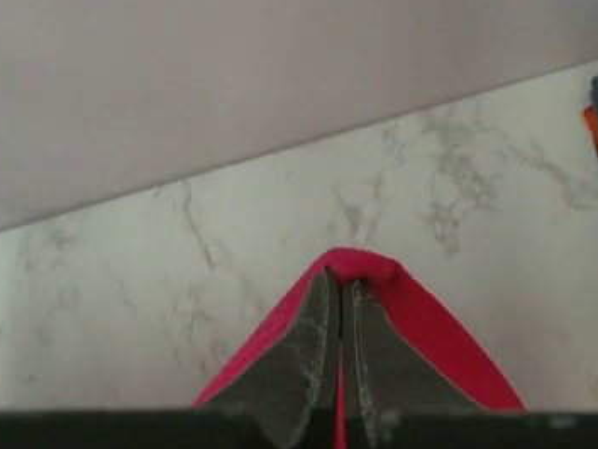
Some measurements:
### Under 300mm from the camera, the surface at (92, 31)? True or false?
False

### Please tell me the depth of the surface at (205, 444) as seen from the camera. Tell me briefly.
Roughly 35mm.

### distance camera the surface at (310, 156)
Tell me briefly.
It's 625mm away.

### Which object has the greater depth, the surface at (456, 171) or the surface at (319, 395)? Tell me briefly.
The surface at (456, 171), it's more distant.

